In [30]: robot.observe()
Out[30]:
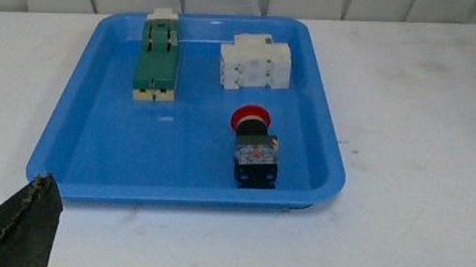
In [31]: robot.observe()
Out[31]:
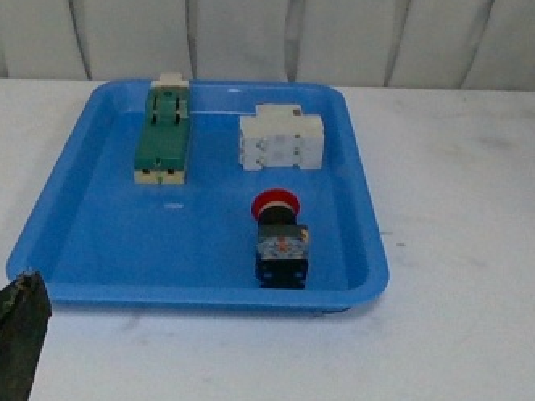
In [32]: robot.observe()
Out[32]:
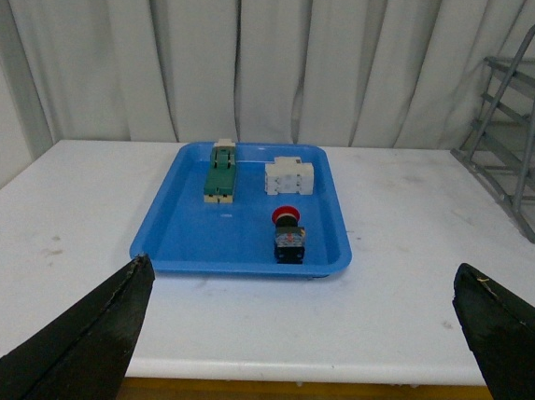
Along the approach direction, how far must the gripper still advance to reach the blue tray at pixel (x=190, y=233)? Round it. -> about 13 inches
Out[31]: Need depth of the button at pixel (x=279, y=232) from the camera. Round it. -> about 18 inches
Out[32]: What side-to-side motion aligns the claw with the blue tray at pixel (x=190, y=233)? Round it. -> left 4 inches
